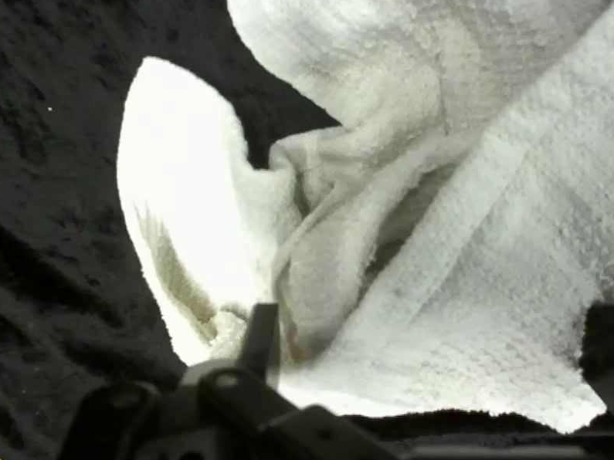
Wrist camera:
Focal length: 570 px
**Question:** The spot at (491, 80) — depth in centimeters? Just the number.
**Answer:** 15.4

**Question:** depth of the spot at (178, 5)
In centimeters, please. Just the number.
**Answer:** 19.2

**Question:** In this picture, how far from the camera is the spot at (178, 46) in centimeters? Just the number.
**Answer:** 19.8

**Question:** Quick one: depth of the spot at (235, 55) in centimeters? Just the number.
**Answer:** 19.7

